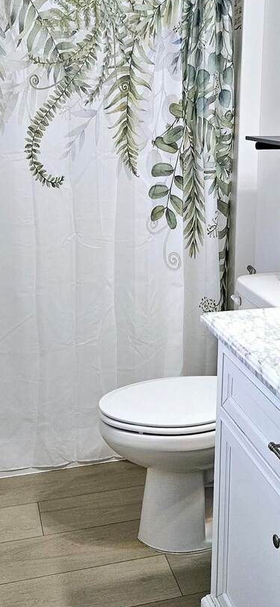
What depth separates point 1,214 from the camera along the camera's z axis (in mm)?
2359

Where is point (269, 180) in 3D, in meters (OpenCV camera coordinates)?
(0.45, -0.43, 2.39)

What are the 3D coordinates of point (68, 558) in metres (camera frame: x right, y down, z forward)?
(-0.21, 0.74, 2.15)

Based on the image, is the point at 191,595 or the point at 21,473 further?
the point at 21,473

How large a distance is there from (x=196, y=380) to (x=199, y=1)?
1.28 meters

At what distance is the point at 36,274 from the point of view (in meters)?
2.44

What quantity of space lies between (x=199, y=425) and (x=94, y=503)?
65 centimetres

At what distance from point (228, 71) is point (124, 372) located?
3.80ft

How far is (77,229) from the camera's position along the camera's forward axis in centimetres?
243

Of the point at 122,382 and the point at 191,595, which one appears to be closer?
the point at 191,595

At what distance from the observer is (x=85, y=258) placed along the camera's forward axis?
247cm

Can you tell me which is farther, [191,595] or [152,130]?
[152,130]

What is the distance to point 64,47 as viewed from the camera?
2.23 m

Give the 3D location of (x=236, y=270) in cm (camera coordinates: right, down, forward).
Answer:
(36, -12, 258)

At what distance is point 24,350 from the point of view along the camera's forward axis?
2.51 meters

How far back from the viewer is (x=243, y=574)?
1.55 metres

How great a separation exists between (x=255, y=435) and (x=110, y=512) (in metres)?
1.07

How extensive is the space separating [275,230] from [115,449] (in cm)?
91

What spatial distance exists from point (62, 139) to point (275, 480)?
1.42m

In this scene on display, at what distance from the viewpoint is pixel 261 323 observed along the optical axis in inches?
60.9

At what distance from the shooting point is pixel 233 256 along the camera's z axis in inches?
102
